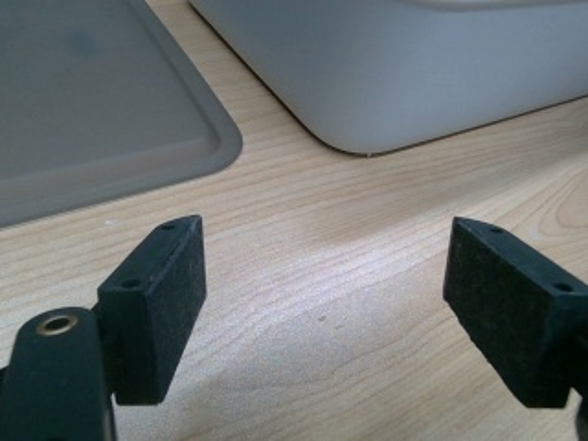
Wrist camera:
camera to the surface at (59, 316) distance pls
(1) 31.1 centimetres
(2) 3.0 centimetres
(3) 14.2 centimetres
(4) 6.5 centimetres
(4)
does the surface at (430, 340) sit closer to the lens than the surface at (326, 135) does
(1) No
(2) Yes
(2)
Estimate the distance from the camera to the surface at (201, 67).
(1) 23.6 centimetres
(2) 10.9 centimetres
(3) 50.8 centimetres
(1)
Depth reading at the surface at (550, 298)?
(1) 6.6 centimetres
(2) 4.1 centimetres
(1)
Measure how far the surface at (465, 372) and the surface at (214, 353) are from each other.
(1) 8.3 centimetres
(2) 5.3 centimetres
(1)
